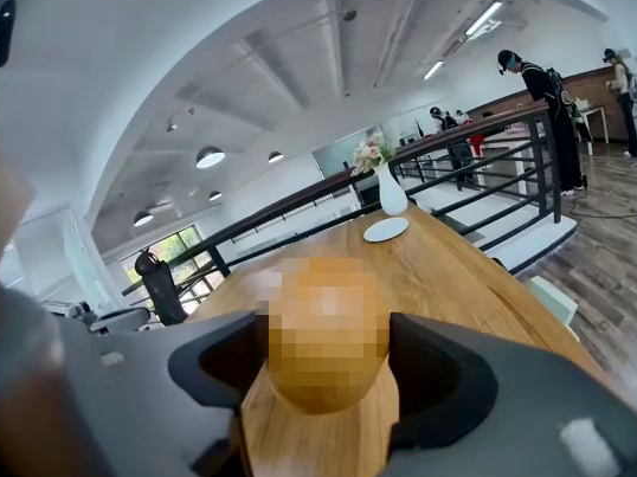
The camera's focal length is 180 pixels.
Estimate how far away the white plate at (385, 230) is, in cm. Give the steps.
Actual size ≈ 15.4 cm
Opposite edges: (363, 237), (407, 222)
Size in pixels = √((407 - 363)² + (237 - 222)²) = 46 px
Depth = focal length × actual size / size in pixels = 180 × 15.4 / 46 = 60.3 cm
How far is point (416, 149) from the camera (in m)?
0.816
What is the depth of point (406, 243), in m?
0.467
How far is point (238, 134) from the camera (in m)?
5.119
